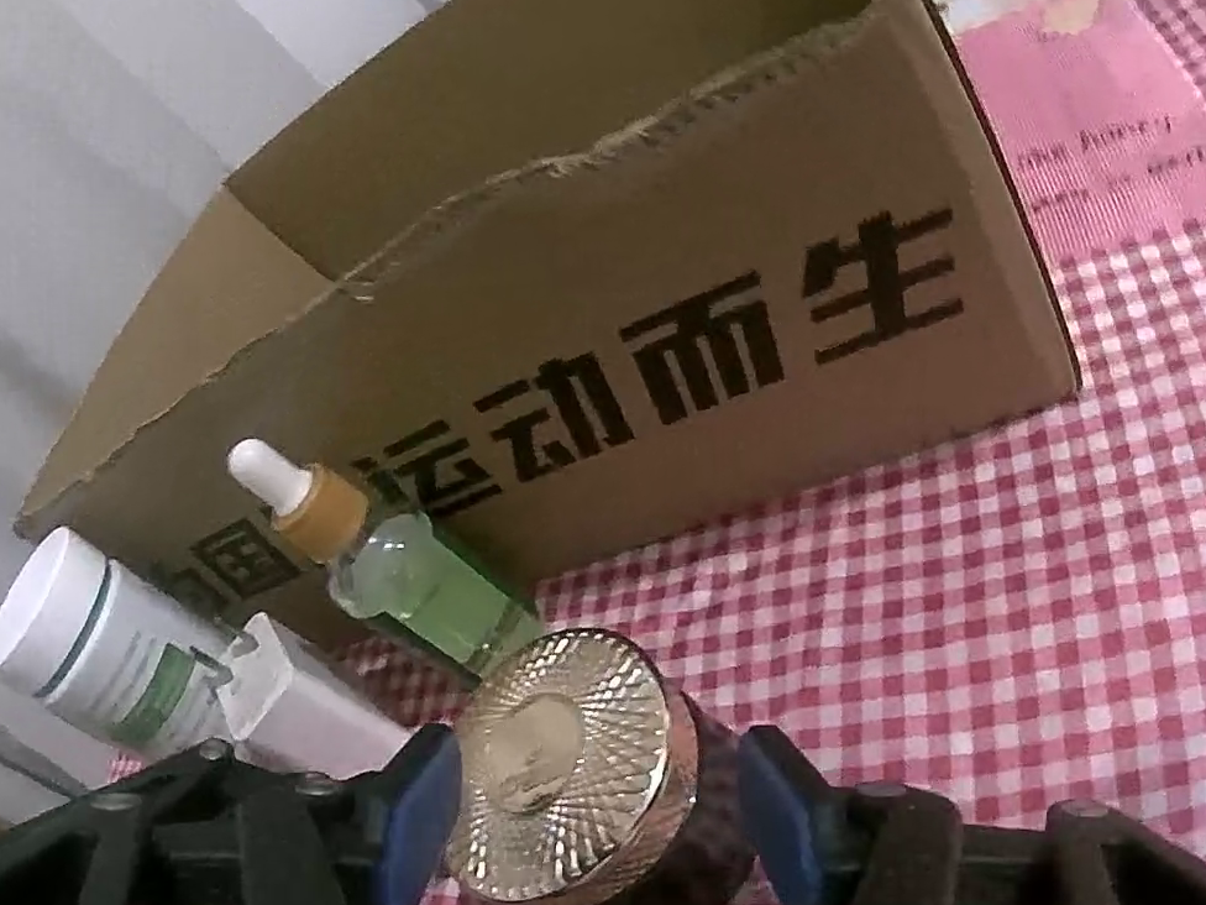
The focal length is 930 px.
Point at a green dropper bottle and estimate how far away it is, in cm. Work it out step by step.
Location: (386, 558)
Opposite edges: (336, 601), (415, 508)
Size in the image = sqrt((415 - 336)**2 + (601 - 508)**2) = 122 px
Actual size ~ 3.1 cm
Distance = focal length * actual size / size in the image = 930 * 3.1 / 122 = 23.6 cm
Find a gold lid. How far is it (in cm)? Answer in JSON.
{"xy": [578, 747], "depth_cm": 14.4}
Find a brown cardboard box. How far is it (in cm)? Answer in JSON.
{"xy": [660, 239], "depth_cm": 16.9}
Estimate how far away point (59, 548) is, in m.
0.247
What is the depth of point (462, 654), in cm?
24.2
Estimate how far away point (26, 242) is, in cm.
117.6
